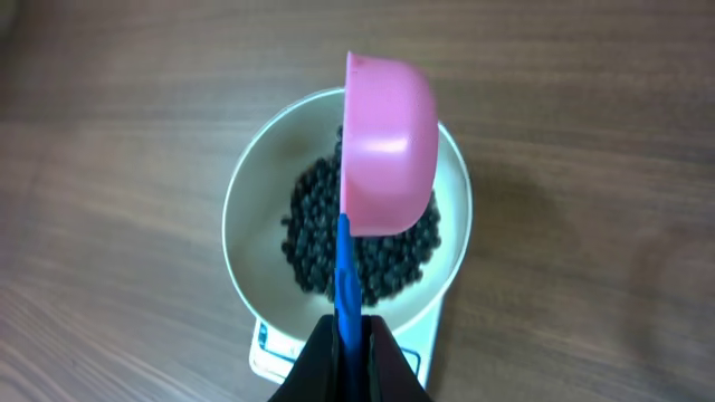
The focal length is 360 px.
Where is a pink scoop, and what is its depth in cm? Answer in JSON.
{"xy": [391, 130], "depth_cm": 11.6}
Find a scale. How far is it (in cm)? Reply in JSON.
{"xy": [274, 353], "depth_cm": 30.9}
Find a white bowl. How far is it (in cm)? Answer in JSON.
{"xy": [294, 140], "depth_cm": 27.4}
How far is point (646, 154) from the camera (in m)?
0.264
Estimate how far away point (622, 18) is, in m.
0.292
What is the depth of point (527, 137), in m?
0.296
